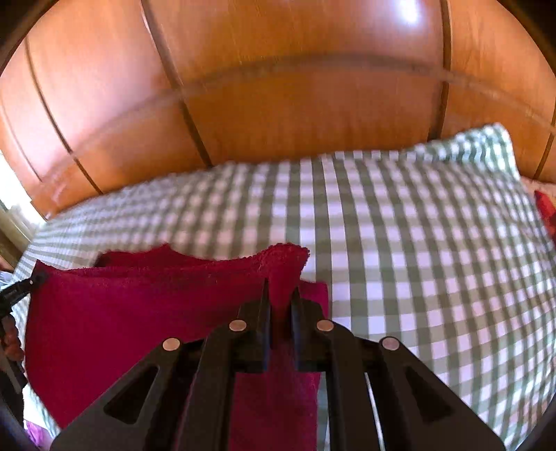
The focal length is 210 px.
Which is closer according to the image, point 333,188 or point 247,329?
point 247,329

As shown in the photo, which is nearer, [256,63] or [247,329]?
[247,329]

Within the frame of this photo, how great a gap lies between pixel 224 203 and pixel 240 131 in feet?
0.466

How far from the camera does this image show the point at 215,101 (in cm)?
27.4

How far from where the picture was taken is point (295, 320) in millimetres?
81

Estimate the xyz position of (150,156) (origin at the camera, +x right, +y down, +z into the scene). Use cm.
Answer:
(-25.5, -15.2, 35.4)

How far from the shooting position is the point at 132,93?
0.251 metres

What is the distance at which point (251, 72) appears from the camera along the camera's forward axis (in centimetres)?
23.9

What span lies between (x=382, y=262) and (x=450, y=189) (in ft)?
0.490

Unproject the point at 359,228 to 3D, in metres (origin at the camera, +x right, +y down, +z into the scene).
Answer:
(0.083, -0.002, 0.198)

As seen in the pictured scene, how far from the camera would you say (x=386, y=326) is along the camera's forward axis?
0.139m

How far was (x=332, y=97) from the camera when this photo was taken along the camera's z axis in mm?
255

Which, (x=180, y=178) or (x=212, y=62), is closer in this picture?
(x=212, y=62)

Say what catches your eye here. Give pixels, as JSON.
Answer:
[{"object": "cloth", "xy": [139, 312]}]

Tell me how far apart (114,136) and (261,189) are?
0.366 metres

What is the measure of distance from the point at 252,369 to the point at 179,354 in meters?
0.027

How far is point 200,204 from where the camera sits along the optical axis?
0.256 metres

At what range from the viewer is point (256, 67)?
9.13 inches
